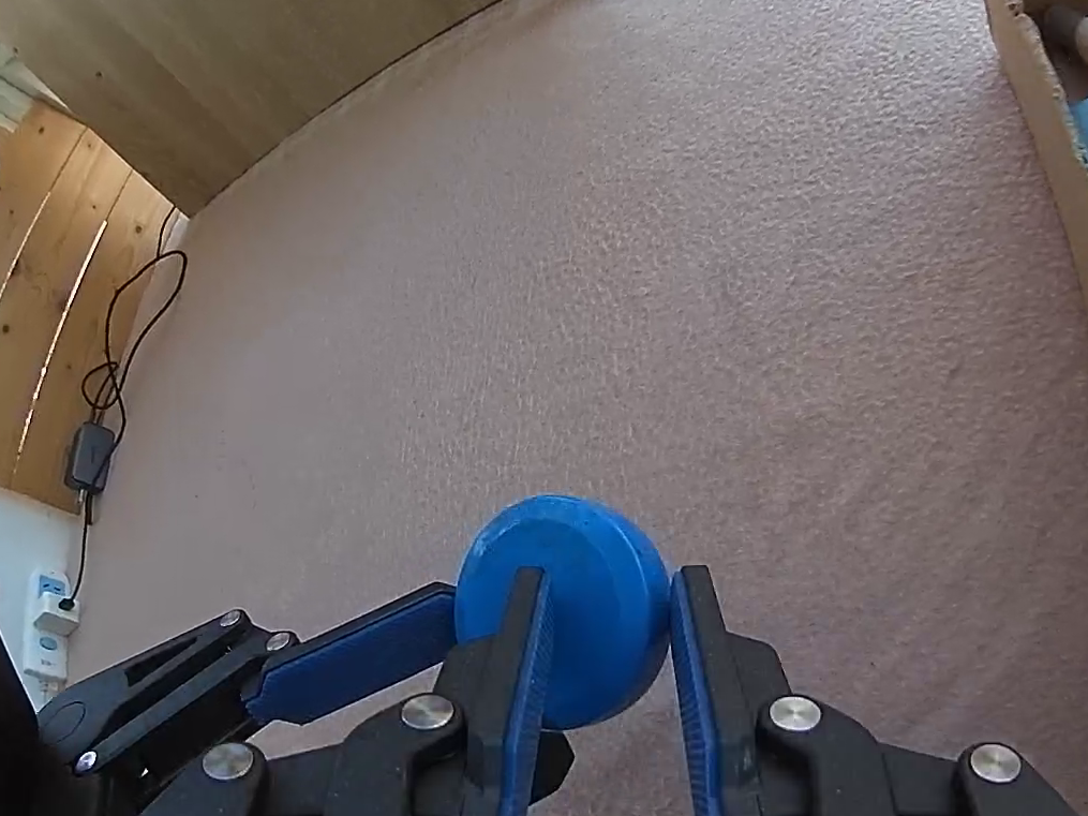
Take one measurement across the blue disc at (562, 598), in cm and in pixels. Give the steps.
Real size ≈ 4.7 cm
Edges: (486, 524), (650, 684)
Size in the image = √((650 - 486)² + (684 - 524)²) = 229 px
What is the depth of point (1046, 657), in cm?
13.2
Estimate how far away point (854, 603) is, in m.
0.165
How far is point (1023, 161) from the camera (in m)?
0.176
